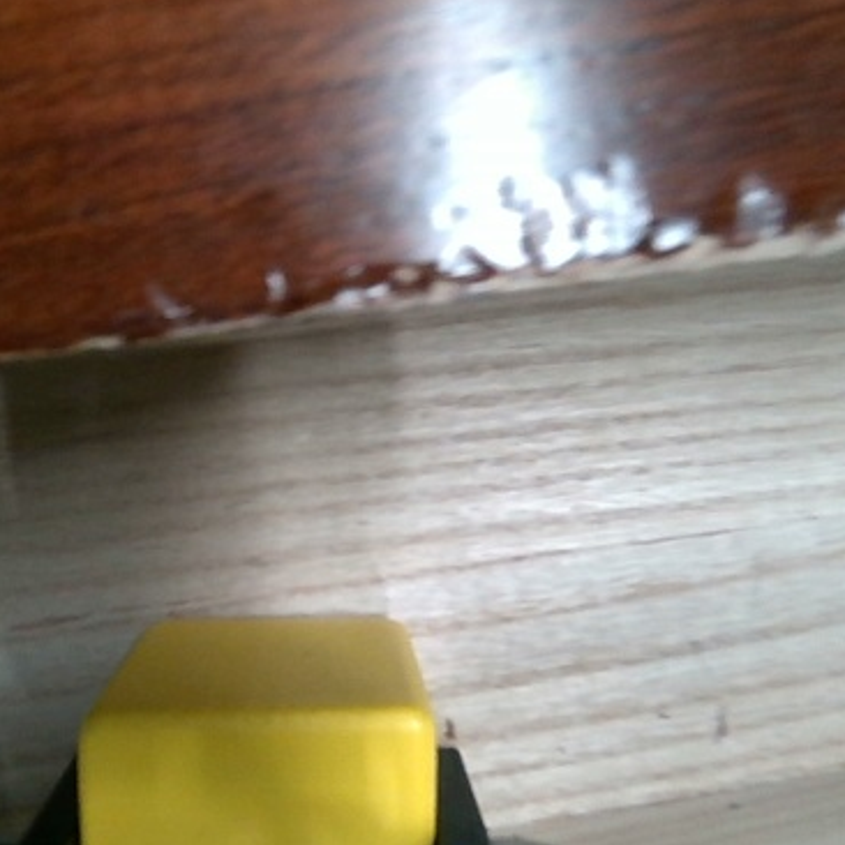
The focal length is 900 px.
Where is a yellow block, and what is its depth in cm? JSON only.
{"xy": [262, 753], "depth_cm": 12.2}
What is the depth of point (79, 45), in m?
0.071
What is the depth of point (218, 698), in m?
0.128
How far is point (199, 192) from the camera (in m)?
0.073
